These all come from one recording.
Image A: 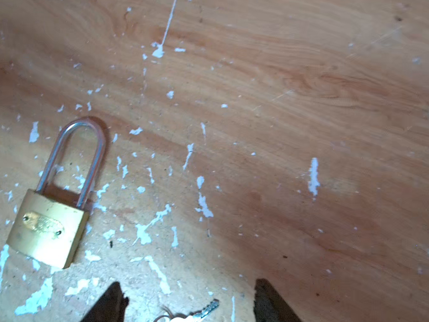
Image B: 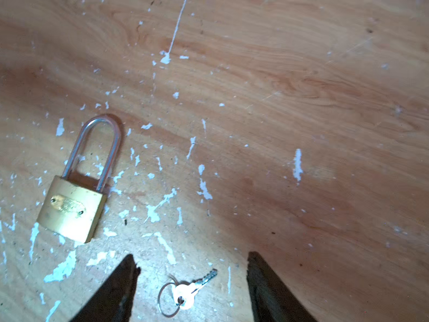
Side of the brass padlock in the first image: left.
